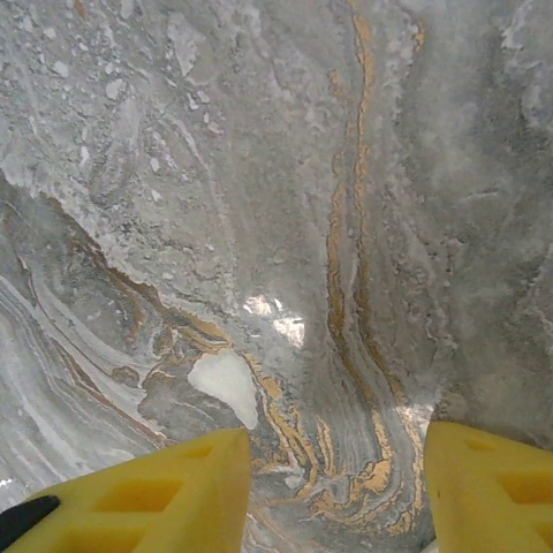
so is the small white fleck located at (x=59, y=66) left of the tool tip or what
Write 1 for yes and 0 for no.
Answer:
1
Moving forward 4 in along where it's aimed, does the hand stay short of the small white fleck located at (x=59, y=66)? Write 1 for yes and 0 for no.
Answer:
0
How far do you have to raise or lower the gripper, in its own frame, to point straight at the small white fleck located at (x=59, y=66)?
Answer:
2.8 in up
